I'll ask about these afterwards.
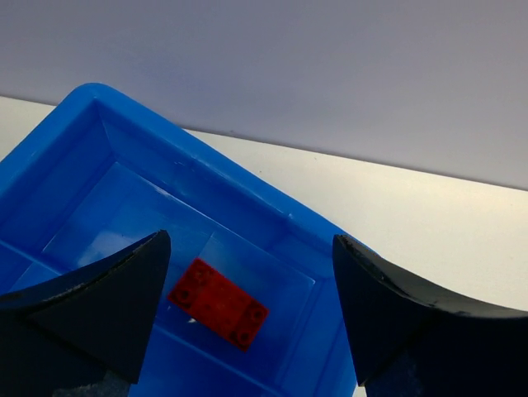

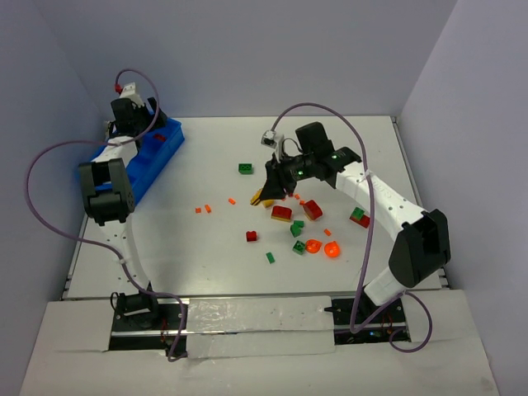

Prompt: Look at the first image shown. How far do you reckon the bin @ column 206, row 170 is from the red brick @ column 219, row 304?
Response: 9.0 cm.

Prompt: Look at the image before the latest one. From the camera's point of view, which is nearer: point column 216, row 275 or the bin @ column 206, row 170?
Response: The bin @ column 206, row 170.

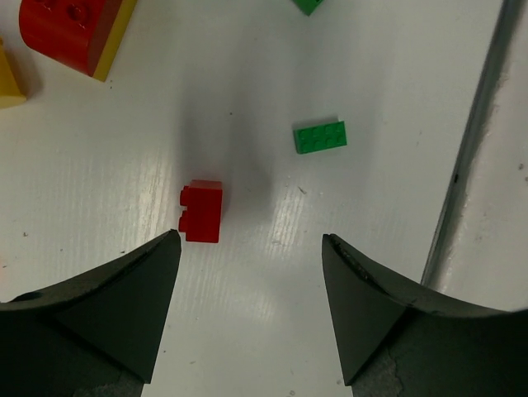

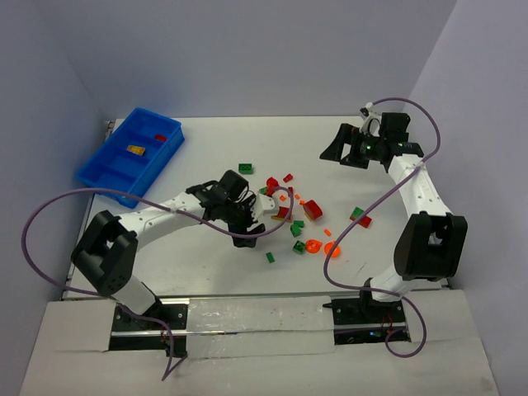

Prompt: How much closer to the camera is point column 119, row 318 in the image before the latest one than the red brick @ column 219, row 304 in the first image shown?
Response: 12.1 cm.

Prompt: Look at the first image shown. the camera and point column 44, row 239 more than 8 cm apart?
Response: Yep.

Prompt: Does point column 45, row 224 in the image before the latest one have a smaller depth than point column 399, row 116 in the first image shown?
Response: Yep.

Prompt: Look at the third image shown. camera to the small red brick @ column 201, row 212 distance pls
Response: 18.4 cm.

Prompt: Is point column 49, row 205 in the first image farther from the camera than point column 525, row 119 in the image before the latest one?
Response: Nope.

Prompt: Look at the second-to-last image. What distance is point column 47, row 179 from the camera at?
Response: 19.7 cm.

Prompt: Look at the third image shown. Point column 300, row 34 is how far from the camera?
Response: 19.9 cm.

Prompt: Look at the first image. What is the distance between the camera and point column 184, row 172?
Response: 19.4 cm.

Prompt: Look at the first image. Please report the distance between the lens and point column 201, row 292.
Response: 21.0 cm.

